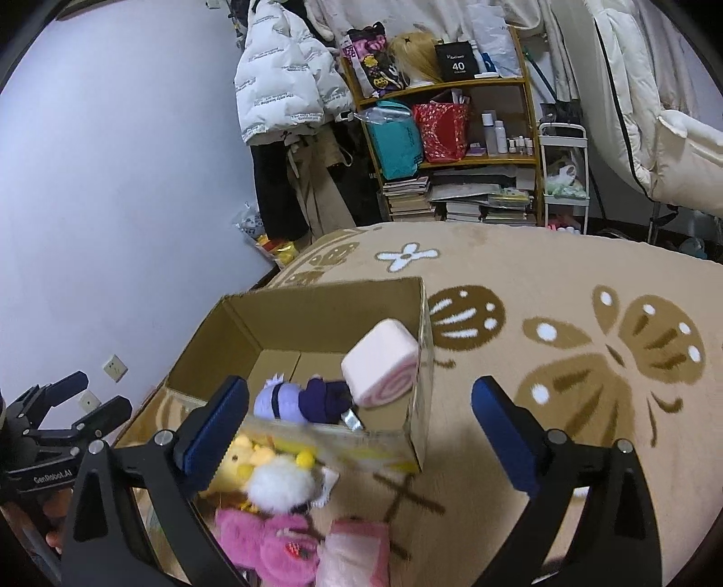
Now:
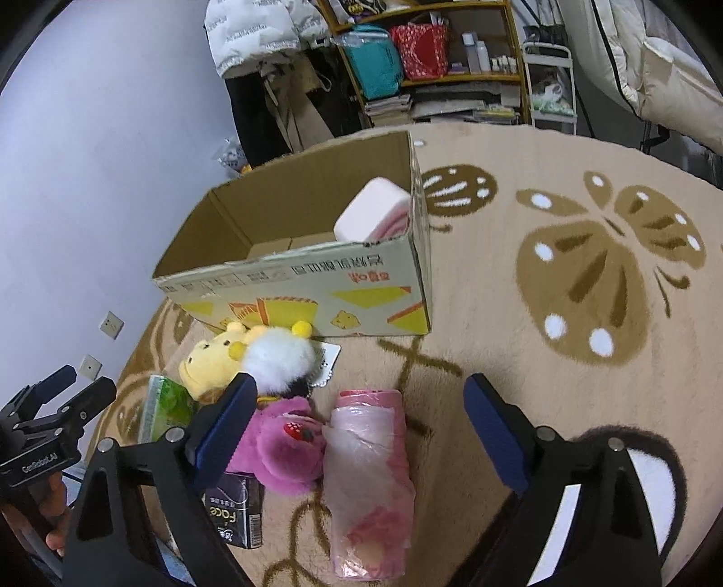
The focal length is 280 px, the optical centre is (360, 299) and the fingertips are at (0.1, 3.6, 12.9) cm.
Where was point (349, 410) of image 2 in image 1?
[342, 537]
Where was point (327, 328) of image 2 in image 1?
[328, 461]
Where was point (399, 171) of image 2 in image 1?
[409, 308]
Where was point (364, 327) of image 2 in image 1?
[362, 466]
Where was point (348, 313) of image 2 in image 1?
[348, 457]
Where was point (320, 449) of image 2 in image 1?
[314, 564]
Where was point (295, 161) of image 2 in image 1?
[308, 290]
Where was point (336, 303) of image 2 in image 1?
[338, 452]
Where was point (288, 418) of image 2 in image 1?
[288, 537]
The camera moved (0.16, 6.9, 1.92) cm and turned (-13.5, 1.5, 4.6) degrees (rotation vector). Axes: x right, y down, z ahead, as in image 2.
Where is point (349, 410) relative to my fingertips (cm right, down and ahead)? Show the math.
Same point in image 1: (342, 537)
Lens distortion: too large to triangulate
Estimated depth ≈ 17.6 cm
Right of the camera ≈ -0.7 cm
Down from the camera ≈ 7.4 cm
Offset = (right, down, depth) − fingertips = (-0.7, 7.4, 17.6) − (0.1, 3.6, 12.9) = (-0.8, 3.8, 4.7) cm
Between the fingers? no
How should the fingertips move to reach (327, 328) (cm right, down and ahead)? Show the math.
Same point in image 1: (328, 461)
Lens distortion: too large to triangulate
Estimated depth ≈ 23.1 cm
Right of the camera = (x − centre x) × depth ÷ focal length = (327 − 360) × 23.1 ÷ 280 = -2.7 cm
Down from the camera = (y − centre y) × depth ÷ focal length = (328 − 299) × 23.1 ÷ 280 = 2.4 cm
Offset = (right, down, depth) − fingertips = (-2.7, 2.4, 23.1) − (0.1, 3.6, 12.9) = (-2.8, -1.2, 10.2) cm
Between the fingers? no
